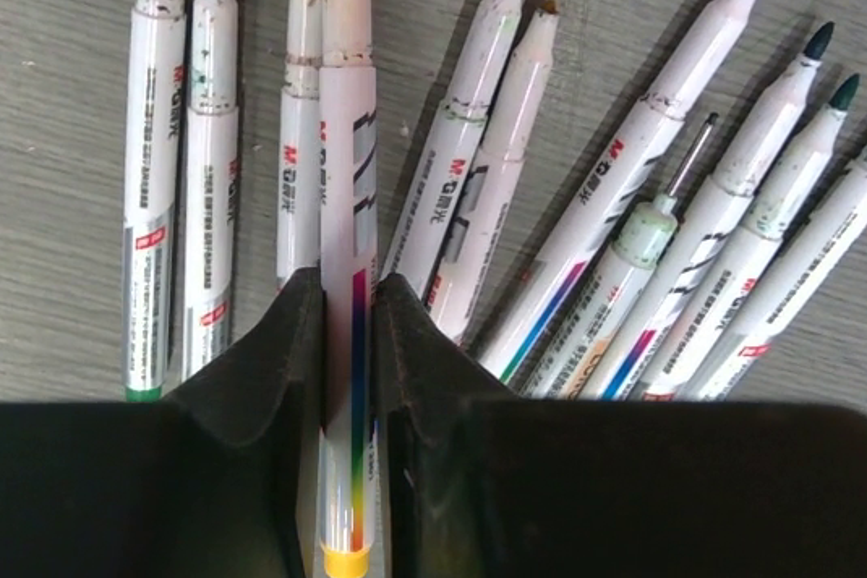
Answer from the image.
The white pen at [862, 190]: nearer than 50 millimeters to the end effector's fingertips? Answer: nope
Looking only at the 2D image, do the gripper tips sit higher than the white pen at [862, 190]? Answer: nope
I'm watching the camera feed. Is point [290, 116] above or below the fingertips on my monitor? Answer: above
